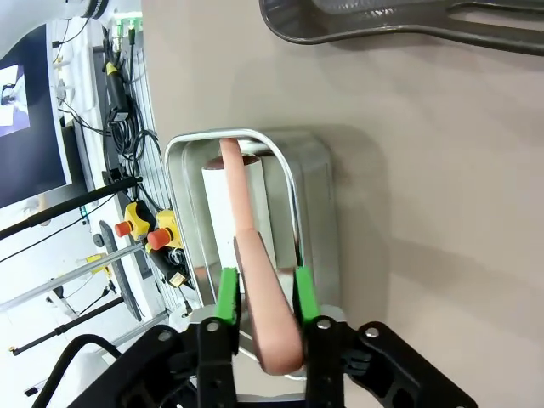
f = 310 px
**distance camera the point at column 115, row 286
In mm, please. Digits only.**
1303

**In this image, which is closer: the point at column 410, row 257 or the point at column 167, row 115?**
point at column 410, row 257

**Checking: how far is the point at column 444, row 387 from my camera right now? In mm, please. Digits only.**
69

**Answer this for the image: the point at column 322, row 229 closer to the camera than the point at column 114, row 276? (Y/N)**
Y

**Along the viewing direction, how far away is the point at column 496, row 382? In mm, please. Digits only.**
151

